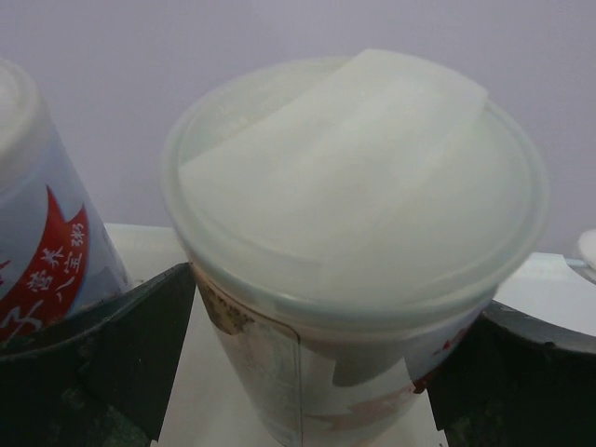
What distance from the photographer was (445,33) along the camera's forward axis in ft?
0.811

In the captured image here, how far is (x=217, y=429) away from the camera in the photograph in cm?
13.9

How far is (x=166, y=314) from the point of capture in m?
0.118

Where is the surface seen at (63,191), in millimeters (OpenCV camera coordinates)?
(-53, -7, 80)

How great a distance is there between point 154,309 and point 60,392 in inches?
1.64

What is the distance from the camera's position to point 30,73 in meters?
0.299

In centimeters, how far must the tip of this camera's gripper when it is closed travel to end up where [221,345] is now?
5.0

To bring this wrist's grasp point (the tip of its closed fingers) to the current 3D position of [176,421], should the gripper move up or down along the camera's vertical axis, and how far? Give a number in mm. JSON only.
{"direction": "down", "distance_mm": 58}

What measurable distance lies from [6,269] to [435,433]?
0.477 ft

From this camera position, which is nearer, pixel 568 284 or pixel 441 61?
pixel 568 284

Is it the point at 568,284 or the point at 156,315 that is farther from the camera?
the point at 568,284

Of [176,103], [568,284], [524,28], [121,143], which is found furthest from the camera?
[121,143]

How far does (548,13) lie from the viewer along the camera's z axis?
234 mm

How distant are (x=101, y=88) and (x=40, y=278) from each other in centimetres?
28.2

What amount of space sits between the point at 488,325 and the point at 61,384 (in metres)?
0.089

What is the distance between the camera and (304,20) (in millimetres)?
250

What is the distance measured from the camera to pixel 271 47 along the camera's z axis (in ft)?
0.868

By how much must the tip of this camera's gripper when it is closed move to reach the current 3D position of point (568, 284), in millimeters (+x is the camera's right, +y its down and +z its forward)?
(132, 11, 27)

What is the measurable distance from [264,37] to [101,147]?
196mm

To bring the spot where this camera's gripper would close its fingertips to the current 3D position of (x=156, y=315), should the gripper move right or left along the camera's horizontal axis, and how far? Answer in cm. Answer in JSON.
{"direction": "left", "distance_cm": 4.2}

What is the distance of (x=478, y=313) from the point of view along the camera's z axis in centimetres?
9.1

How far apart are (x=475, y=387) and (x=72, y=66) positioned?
350 mm

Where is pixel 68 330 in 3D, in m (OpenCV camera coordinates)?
(-0.054, 0.025, 0.082)

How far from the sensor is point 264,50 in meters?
0.267

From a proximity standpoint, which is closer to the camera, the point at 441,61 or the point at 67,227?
the point at 67,227

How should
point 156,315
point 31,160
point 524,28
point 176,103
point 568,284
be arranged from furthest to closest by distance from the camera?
point 176,103 → point 524,28 → point 568,284 → point 156,315 → point 31,160

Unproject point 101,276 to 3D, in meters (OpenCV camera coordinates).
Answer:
(-0.056, 0.015, 0.100)
